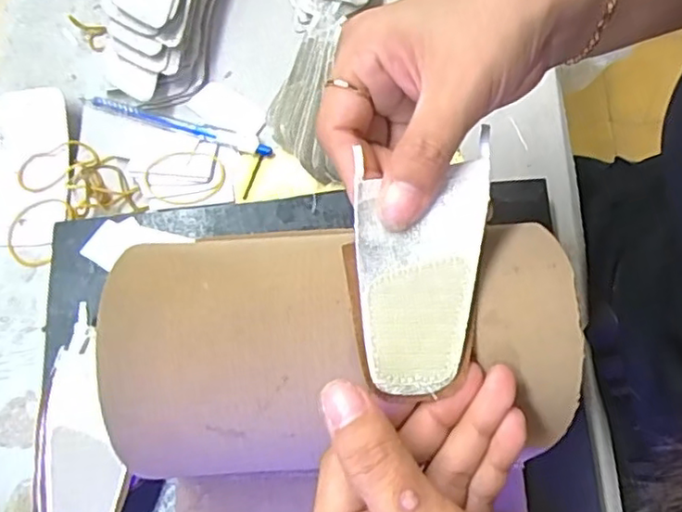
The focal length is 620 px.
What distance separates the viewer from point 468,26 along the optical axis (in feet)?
0.734

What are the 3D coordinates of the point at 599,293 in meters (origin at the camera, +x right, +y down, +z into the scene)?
(0.167, 0.024, 0.389)

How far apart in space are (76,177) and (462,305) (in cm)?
29.4

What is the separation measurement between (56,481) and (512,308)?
0.238m

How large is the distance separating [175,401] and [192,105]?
24.9cm

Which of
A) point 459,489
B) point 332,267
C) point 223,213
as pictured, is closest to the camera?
point 459,489

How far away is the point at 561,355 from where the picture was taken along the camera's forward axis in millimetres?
234

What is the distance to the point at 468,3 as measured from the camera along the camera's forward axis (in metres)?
0.226

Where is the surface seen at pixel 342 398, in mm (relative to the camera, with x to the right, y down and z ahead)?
(1, 47, 203)

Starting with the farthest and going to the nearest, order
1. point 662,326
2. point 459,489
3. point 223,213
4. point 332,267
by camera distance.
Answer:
point 223,213
point 662,326
point 332,267
point 459,489

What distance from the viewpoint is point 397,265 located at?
22.8cm

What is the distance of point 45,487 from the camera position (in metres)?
0.319

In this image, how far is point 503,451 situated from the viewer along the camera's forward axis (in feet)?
0.725

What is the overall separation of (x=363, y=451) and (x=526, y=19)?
163 mm

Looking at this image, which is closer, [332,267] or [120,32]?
[332,267]

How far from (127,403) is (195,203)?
191 mm

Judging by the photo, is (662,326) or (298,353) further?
(662,326)

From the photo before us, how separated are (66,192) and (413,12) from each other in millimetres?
277

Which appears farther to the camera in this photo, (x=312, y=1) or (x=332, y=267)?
(x=312, y=1)

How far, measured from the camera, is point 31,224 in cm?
40.8

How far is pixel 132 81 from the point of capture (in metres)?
0.415

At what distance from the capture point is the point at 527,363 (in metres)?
0.234

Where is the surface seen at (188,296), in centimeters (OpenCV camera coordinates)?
(-5.8, 1.5, 24.0)
